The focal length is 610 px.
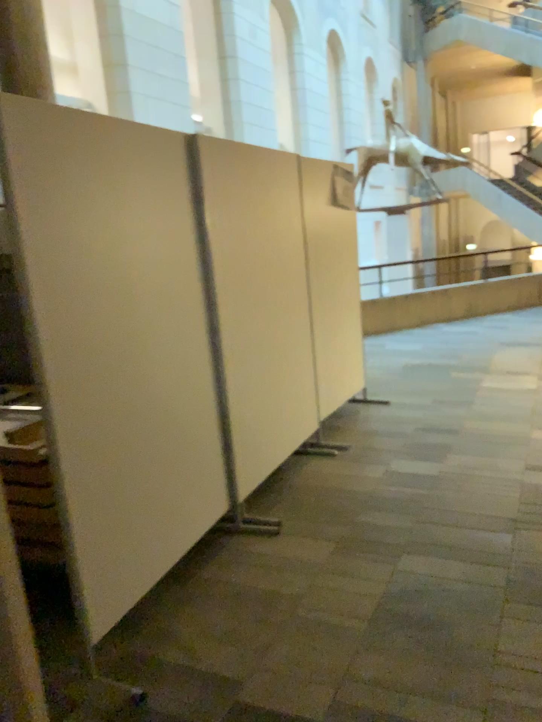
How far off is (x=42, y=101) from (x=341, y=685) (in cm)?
212

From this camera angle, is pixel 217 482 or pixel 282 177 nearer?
pixel 217 482

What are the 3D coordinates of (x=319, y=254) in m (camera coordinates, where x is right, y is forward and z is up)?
(0.33, 4.28, 0.74)

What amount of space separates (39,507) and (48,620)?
46cm

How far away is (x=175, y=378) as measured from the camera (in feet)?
8.59

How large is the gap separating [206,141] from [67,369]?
4.60 feet

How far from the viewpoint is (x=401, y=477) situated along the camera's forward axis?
3574mm

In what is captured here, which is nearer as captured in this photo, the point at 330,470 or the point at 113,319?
the point at 113,319

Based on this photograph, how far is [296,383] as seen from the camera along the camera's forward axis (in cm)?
388

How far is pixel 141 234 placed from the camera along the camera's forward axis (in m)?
2.39

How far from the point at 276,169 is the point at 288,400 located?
1.39 m

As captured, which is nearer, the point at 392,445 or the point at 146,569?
the point at 146,569

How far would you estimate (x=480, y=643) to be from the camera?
2.13 metres

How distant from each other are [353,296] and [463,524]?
235cm

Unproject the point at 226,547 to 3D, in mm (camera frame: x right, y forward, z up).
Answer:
(-223, 2930, -908)

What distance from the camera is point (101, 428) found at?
2.15m

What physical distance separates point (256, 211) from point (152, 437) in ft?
4.87

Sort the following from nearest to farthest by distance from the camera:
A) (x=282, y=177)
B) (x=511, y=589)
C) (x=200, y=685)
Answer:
(x=200, y=685)
(x=511, y=589)
(x=282, y=177)

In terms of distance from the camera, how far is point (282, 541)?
9.67ft

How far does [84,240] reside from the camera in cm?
207

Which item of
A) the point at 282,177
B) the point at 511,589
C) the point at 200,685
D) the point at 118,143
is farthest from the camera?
the point at 282,177

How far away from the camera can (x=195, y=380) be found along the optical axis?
278cm

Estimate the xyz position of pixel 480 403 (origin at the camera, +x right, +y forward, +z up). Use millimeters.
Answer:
(1608, 4707, -344)
